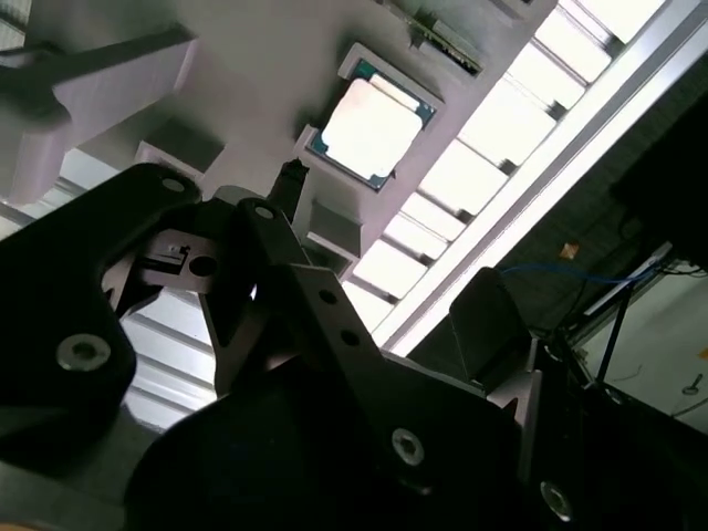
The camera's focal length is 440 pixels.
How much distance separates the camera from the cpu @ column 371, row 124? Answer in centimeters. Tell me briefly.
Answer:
22.7 centimetres, roughly.
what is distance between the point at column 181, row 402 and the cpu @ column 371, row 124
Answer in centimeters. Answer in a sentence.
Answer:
My estimate is 29.1 centimetres.
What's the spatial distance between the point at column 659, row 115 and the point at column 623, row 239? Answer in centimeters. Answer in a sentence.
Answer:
It comes to 33.9 centimetres.
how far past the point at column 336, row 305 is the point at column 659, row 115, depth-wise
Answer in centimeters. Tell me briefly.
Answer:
94.3 centimetres more distance.
